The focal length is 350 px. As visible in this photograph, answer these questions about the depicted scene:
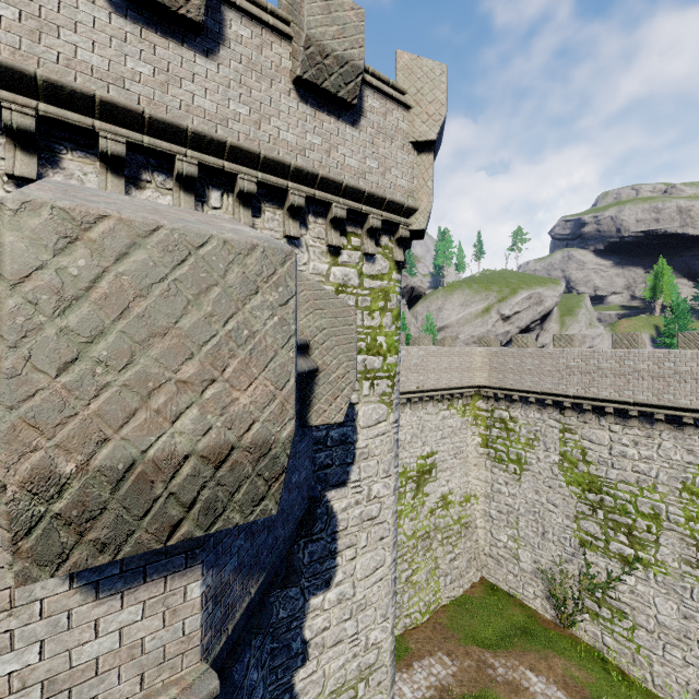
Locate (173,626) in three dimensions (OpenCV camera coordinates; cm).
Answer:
(-124, 195, 246)

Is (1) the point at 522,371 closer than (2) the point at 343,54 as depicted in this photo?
No

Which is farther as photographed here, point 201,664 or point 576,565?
point 576,565

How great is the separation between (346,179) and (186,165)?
321 cm

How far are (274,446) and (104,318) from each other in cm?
114

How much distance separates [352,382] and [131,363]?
3.99 metres

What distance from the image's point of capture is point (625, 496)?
58.4ft

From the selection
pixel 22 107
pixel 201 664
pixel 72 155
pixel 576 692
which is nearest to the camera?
pixel 201 664

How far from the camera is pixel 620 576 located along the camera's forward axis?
706 inches

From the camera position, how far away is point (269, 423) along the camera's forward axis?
2.11m

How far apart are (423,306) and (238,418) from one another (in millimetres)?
66319

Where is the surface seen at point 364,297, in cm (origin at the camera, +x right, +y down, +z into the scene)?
(35, -122, 825)

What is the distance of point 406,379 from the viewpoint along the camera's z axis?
20.0 metres

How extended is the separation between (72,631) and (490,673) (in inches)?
864

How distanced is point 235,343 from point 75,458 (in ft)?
2.90

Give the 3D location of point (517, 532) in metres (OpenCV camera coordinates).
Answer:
(10.72, 11.70, 22.34)

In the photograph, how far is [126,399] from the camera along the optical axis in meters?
1.68

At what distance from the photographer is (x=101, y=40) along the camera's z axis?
4938 mm

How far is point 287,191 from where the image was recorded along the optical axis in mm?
6820

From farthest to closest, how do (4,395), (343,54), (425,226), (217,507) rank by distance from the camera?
(425,226) → (343,54) → (217,507) → (4,395)

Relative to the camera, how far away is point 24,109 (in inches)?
177

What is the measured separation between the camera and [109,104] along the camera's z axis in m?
4.99

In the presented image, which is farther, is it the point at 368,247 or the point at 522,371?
the point at 522,371
